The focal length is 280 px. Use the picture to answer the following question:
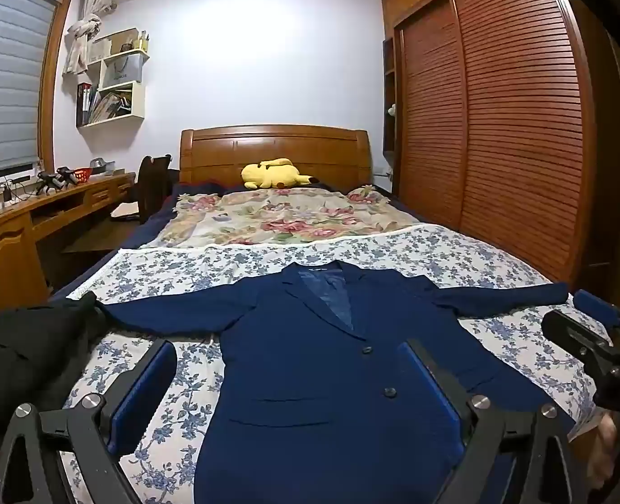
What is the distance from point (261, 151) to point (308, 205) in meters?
0.636

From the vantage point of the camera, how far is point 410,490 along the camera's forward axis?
0.592ft

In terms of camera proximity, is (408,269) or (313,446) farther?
(408,269)

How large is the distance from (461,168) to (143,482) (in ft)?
4.873

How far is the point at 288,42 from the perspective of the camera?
5.579 feet

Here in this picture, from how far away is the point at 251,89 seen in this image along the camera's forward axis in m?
1.774

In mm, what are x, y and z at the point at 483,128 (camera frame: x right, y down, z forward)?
(769, -544, 959)

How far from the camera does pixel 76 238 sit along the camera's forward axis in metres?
1.139

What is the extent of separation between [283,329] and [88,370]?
1.141 feet

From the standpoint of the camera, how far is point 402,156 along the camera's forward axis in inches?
67.25

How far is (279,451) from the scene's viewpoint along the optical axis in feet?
0.774

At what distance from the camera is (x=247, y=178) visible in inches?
67.73

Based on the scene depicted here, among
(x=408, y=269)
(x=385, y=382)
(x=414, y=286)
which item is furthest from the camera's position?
(x=408, y=269)

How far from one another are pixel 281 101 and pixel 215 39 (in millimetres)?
763

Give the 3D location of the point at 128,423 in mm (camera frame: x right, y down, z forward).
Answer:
(-54, 52, 59)

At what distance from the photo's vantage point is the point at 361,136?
1.993 meters

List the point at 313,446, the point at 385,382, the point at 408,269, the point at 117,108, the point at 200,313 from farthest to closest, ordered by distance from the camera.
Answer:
1. the point at 117,108
2. the point at 408,269
3. the point at 200,313
4. the point at 385,382
5. the point at 313,446

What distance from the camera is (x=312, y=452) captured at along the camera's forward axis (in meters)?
0.238

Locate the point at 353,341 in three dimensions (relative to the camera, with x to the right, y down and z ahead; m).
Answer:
(0.074, 0.149, 0.445)

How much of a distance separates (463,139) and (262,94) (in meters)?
1.417

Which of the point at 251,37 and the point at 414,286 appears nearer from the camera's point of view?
the point at 414,286

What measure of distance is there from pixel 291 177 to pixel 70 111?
5.657 feet

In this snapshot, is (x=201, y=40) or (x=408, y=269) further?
(x=201, y=40)
